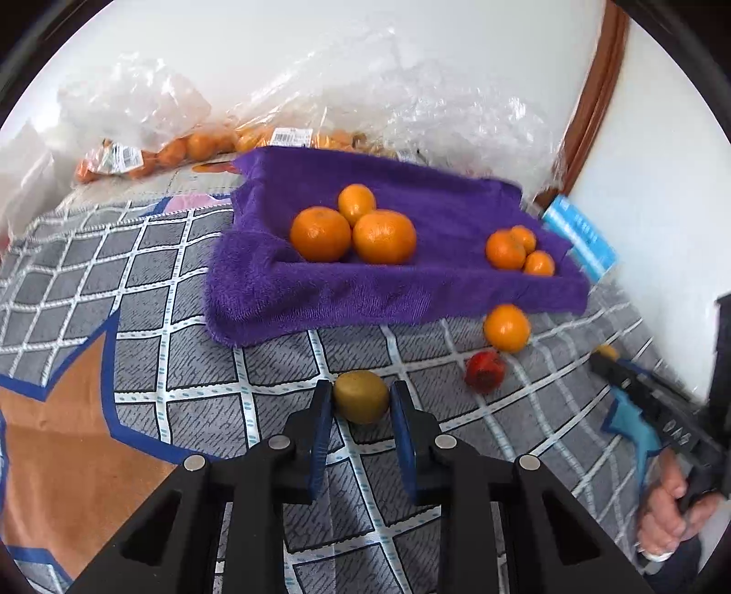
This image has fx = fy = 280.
camera-to-surface at (x=265, y=228) distance: 0.142m
depth of the kiwi located at (x=361, y=395): 0.110m
depth to the surface at (x=288, y=432): 0.084m
the surface at (x=235, y=447) to the surface at (x=314, y=479) depth separation: 0.031m
